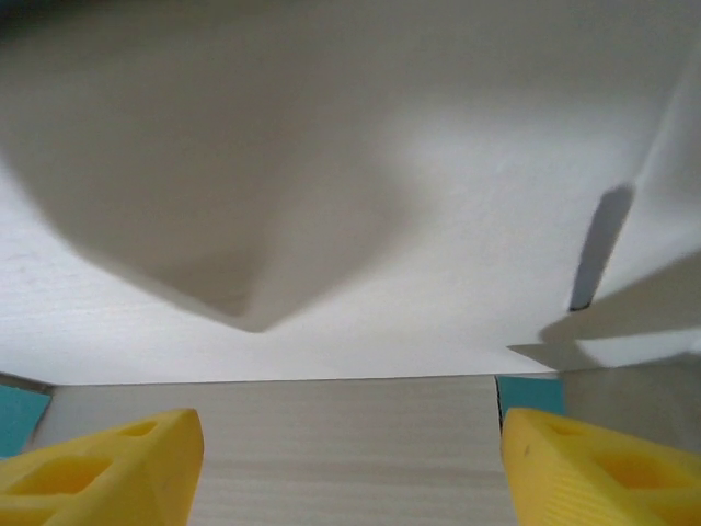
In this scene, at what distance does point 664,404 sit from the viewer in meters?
0.111

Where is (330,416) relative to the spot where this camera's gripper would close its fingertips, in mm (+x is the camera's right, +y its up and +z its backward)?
(-7, -12, -44)

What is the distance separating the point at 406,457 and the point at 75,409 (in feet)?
0.432

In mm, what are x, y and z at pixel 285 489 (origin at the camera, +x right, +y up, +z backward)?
(-21, -70, -136)

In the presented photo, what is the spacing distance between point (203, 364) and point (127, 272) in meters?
0.056

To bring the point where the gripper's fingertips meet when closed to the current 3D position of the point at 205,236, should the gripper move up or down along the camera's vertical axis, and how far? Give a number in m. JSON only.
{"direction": "up", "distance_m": 0.041}

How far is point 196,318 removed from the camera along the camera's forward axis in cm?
10.4

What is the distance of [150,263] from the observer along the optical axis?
82mm

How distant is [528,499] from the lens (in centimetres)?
8.3

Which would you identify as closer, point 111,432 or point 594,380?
point 111,432

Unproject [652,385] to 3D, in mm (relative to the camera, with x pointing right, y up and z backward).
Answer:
(79, -31, -112)

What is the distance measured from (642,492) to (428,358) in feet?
0.202

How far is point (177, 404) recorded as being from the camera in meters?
0.153

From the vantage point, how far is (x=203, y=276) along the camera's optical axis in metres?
0.085

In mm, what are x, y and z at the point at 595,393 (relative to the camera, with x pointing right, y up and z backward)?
(67, -34, -116)

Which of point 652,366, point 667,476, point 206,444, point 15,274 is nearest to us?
point 667,476

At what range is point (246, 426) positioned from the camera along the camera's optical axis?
143 millimetres

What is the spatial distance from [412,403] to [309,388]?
0.110ft

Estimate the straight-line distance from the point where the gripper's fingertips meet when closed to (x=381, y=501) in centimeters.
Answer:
5.0

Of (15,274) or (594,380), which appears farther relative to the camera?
(594,380)

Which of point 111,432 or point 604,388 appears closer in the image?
point 111,432

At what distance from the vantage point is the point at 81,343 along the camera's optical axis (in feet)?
0.413

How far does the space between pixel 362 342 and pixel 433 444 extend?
4.4cm

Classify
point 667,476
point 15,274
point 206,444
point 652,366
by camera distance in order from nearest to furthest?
point 667,476, point 15,274, point 652,366, point 206,444

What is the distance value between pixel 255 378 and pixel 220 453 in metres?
0.028

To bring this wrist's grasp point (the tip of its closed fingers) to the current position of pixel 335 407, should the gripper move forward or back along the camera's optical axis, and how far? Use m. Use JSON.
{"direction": "forward", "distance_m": 0.044}

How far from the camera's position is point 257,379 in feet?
0.469
